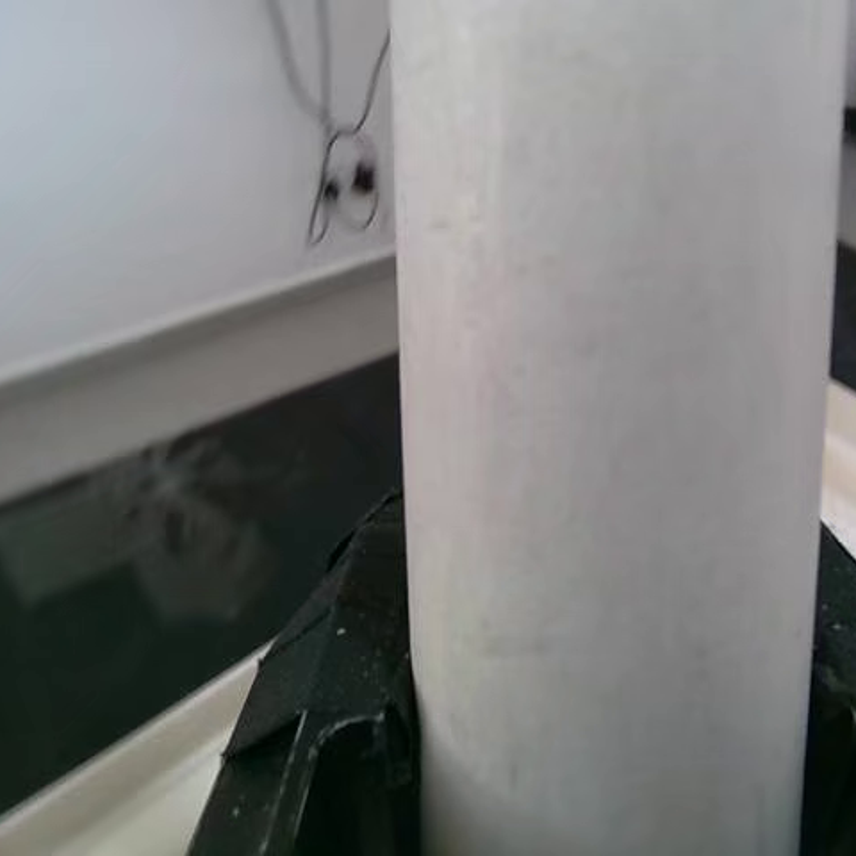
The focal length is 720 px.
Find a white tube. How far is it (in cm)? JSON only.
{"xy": [617, 164], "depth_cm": 5.3}
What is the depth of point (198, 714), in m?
0.28
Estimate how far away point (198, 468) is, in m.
0.39
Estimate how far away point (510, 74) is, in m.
0.05
